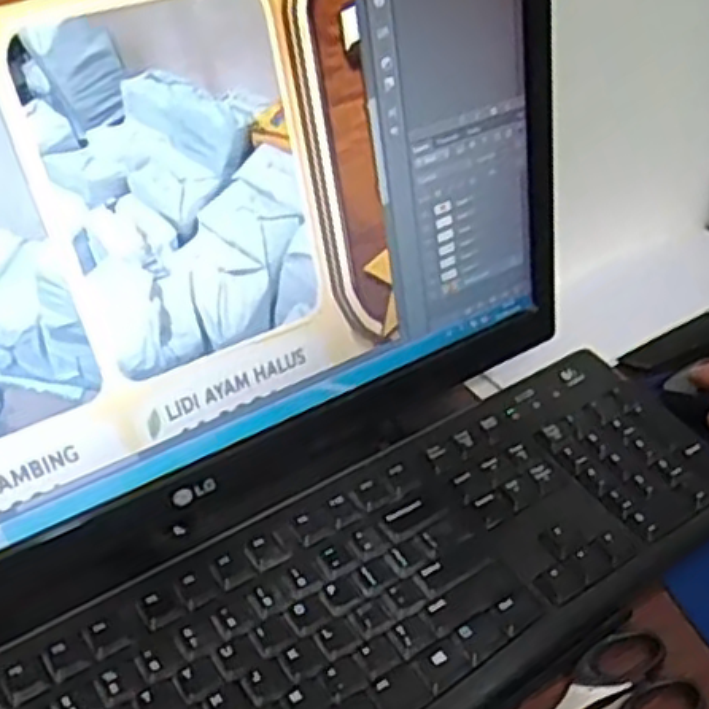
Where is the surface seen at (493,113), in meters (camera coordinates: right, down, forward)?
(0.066, -0.111, 0.435)

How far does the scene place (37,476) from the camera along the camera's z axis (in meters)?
0.395

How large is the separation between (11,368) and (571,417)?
11.78 inches

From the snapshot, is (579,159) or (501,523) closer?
(501,523)

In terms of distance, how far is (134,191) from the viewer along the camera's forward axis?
0.367 meters

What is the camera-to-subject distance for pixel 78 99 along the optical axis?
1.127 ft

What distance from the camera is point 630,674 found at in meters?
0.415

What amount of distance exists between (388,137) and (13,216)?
6.08 inches

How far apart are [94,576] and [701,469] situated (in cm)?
33.1

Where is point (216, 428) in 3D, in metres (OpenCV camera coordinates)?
(-0.061, 0.035, 0.432)

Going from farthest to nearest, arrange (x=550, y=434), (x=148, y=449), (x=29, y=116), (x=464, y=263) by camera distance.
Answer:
(x=550, y=434) → (x=464, y=263) → (x=148, y=449) → (x=29, y=116)

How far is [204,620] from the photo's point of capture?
1.450 ft

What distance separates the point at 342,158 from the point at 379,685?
0.765 feet

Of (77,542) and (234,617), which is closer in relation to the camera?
(234,617)

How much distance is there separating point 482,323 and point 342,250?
10.1cm

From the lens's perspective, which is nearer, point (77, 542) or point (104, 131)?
point (104, 131)

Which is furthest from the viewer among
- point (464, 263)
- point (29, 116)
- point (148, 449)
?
point (464, 263)

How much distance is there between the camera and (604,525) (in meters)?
0.471

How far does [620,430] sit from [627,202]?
32.5cm

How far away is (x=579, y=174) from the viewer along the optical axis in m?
0.796

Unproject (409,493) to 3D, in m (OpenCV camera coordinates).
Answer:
(0.030, 0.075, 0.493)

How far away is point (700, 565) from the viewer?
17.98 inches

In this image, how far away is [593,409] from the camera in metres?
0.532
